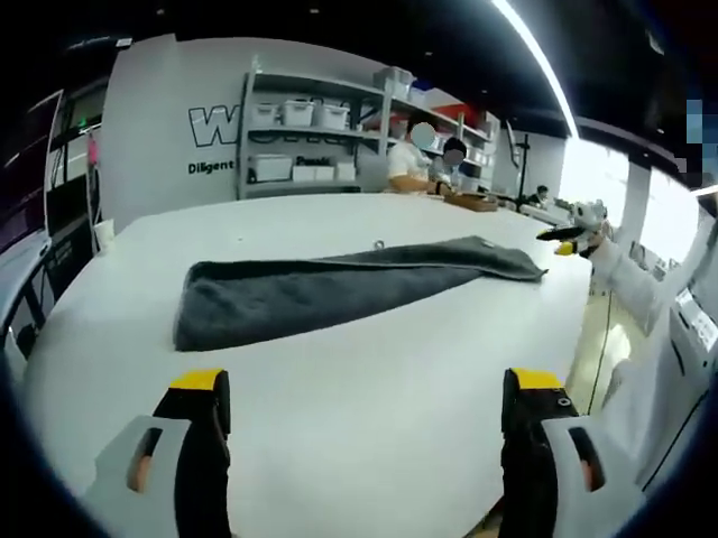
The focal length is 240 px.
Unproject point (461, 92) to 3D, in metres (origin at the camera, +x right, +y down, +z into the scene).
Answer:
(1.868, -3.358, 3.319)

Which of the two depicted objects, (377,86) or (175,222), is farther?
(377,86)

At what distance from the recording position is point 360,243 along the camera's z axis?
52.5 centimetres

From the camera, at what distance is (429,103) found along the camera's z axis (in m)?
3.392

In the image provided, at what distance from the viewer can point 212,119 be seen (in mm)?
1783

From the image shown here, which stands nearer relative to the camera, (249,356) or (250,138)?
(249,356)

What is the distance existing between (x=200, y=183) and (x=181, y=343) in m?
2.610

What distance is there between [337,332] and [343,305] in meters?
0.042

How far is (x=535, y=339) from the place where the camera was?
0.252 meters

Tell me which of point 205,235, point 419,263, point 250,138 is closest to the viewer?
point 419,263

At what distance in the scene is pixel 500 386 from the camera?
18.7 cm

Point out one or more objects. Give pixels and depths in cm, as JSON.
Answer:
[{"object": "dark grey terry towel", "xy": [337, 286], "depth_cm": 32.8}]

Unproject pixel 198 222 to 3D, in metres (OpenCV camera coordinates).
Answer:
(-0.536, -0.149, 0.624)

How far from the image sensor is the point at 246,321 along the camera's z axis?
0.239m

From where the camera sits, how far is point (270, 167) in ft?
6.921

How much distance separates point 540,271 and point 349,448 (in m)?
0.551

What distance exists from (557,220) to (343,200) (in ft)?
8.985

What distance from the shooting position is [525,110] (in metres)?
3.312
